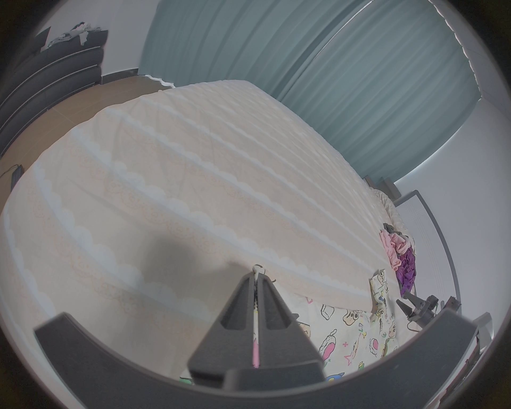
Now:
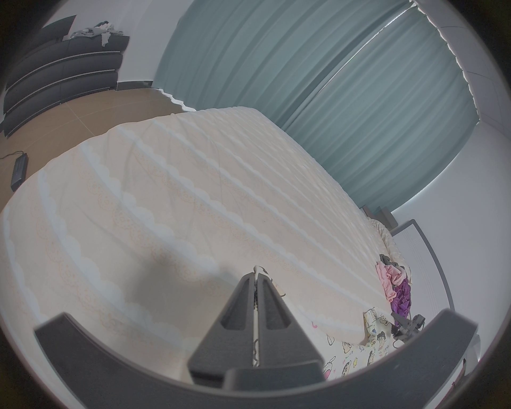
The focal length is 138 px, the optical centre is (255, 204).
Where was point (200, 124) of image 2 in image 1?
[189, 96]
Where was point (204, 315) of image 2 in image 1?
[199, 272]
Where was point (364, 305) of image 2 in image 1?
[370, 270]
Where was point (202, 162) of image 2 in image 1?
[192, 129]
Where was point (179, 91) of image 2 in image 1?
[168, 74]
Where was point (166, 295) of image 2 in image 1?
[158, 253]
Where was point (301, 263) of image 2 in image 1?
[302, 222]
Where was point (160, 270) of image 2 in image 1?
[152, 228]
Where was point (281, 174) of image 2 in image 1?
[277, 139]
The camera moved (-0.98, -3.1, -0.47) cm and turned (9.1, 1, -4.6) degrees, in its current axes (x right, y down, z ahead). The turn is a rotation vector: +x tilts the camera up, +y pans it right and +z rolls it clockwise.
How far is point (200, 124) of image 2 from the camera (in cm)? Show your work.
Same point in image 1: (189, 96)
Lens distortion: too large to triangulate
Depth by eye ≈ 31.4 cm
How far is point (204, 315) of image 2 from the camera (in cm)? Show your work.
Same point in image 1: (199, 272)
Lens distortion: too large to triangulate
Depth by eye ≈ 10.5 cm
